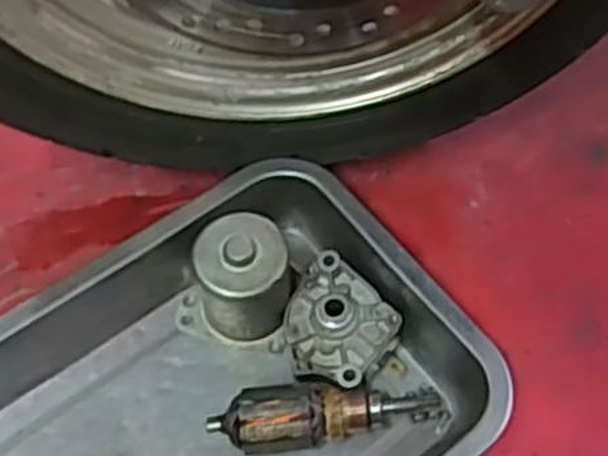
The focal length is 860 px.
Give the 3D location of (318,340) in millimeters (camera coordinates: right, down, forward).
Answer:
(8, 62, 484)

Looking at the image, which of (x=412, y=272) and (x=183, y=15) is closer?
(x=183, y=15)

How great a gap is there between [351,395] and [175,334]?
11.2 cm

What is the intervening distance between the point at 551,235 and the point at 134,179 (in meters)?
0.265

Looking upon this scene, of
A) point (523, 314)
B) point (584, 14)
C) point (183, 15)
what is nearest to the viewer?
point (183, 15)

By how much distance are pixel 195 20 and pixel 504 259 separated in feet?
0.791

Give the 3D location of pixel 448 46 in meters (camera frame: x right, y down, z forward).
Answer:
(0.081, -0.102, 0.475)

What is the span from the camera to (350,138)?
514mm

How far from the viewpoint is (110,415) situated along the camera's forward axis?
1.609 feet

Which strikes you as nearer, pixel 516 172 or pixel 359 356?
pixel 359 356

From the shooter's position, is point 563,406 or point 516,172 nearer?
point 563,406

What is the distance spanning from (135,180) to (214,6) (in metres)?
0.188

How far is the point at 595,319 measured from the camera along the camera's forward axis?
51.1 cm

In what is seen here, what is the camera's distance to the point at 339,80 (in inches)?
19.32

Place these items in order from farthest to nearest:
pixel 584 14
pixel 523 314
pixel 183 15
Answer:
pixel 523 314 > pixel 584 14 > pixel 183 15

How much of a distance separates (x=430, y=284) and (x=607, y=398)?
12.6 centimetres

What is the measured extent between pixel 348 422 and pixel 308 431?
21mm

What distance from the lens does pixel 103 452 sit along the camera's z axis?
481 mm

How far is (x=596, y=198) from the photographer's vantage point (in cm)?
55.0

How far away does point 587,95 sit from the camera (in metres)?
0.578

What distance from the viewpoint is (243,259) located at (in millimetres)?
452

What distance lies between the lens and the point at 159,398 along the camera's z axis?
1.619 feet

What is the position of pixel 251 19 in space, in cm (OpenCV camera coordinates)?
(-2.4, -9.8, 41.0)
